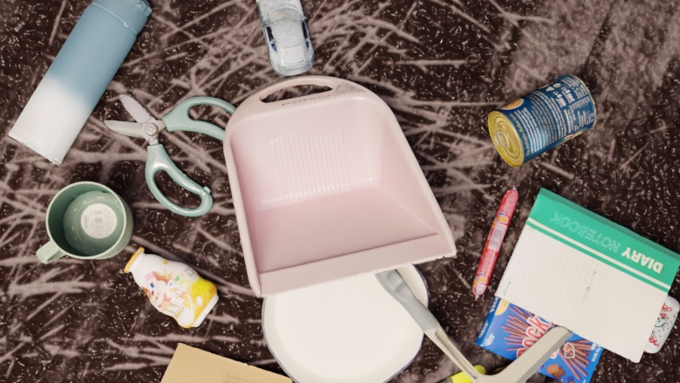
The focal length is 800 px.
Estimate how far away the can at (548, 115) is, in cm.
99.1
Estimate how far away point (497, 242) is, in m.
1.009
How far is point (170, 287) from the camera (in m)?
0.908
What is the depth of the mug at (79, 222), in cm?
90.0
